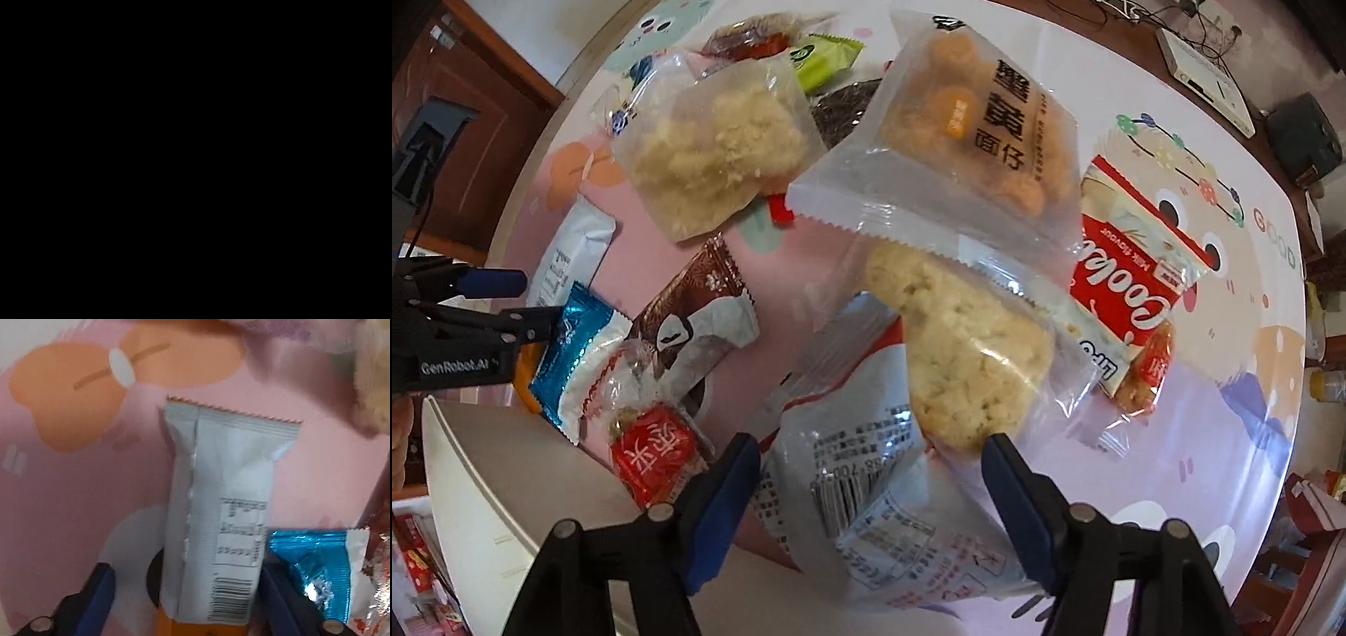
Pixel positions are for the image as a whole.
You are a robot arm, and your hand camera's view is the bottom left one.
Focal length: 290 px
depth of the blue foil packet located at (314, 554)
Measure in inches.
3.9 in
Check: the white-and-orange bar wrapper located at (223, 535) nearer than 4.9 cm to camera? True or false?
false
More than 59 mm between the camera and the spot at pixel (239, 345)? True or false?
true
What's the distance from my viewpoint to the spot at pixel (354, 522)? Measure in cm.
10.6 cm
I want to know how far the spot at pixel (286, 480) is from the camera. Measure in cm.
10.5 cm
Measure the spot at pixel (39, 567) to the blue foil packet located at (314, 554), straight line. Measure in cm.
11.0 cm
